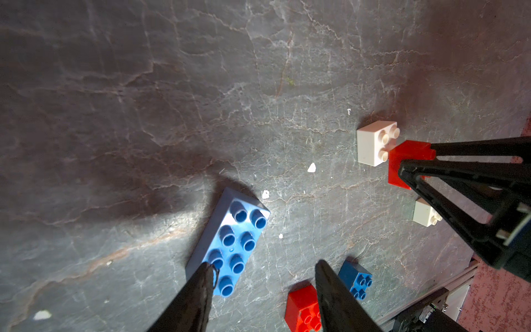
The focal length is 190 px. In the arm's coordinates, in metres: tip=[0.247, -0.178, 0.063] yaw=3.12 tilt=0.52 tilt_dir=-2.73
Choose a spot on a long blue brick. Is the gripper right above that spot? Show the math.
Long blue brick: at (232, 238)
Spot straight below the gripper: (240, 234)
Error right in the image ≈ -0.007 m
Error up in the image ≈ 0.000 m
Image right, in the arm's axes = (cos(yaw), sin(yaw)) = (cos(3.12), sin(3.12)) = (-1.000, 0.022)
Image up, in the arm's axes = (-sin(yaw), cos(yaw)) = (-0.022, -1.000)
Move = error right * image right + error up * image up = -0.007 * (-1.000, 0.022) + 0.000 * (-0.022, -1.000) = (0.007, 0.000) m
Goal = tip + move = (0.247, -0.178) + (0.007, 0.000) = (0.254, -0.178) m
Distance to move = sqrt(0.007^2 + 0.000^2) = 0.007 m
Lined up (within 0.02 m)? 0.007 < 0.02, so yes
